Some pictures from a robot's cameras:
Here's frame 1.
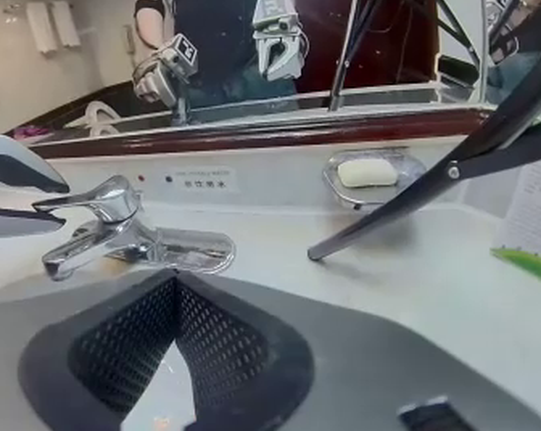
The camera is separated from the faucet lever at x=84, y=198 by 213 mm.
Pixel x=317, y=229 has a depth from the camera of 329 mm.
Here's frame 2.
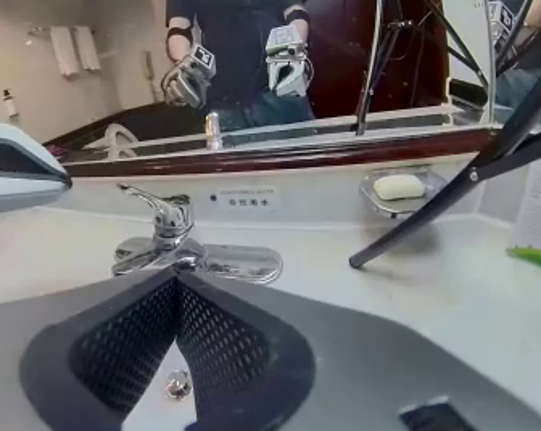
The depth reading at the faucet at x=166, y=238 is 292 mm.
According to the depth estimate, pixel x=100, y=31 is 1205 mm from the camera.
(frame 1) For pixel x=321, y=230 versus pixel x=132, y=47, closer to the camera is pixel x=321, y=230.
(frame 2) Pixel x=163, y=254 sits 276 mm from the camera.
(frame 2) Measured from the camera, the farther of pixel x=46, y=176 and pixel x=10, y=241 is pixel x=10, y=241.
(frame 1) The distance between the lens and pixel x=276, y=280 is 278 mm.
